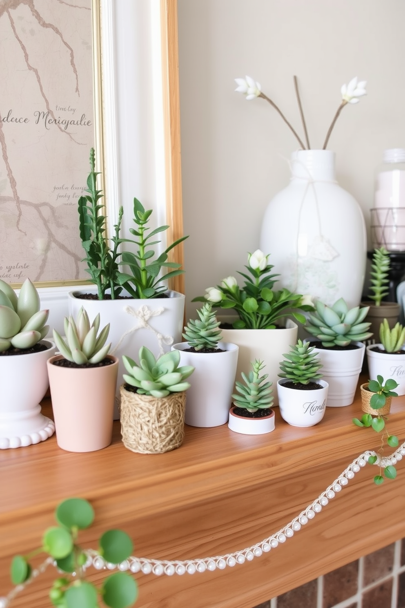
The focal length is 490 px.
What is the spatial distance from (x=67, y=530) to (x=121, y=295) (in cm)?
34

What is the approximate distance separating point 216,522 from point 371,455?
0.71 ft

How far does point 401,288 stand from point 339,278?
210 millimetres

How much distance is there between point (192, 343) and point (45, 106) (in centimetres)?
35

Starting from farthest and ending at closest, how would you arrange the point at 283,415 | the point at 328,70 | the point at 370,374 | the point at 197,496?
1. the point at 328,70
2. the point at 370,374
3. the point at 283,415
4. the point at 197,496

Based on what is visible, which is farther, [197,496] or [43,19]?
[43,19]

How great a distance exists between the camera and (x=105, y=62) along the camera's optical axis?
0.64 m

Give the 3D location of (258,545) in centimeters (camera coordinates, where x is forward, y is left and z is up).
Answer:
(57, -6, -28)

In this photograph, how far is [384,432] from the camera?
60cm

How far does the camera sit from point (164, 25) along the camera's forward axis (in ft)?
2.11

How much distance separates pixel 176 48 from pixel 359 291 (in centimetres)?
44

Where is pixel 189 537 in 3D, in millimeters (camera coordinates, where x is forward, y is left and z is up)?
(572, 15, -270)

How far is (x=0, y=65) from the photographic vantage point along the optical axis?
0.58 metres

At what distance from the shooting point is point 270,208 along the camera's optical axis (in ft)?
2.51

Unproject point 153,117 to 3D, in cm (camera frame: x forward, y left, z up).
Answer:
(67, 7, 25)

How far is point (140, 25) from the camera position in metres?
0.65

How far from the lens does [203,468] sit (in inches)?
18.4

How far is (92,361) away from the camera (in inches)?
19.2

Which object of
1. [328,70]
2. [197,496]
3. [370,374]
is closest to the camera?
[197,496]

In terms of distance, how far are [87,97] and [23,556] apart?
524mm

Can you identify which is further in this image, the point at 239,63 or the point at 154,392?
the point at 239,63

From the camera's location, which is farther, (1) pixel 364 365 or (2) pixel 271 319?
(1) pixel 364 365

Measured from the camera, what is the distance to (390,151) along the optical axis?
0.87 m
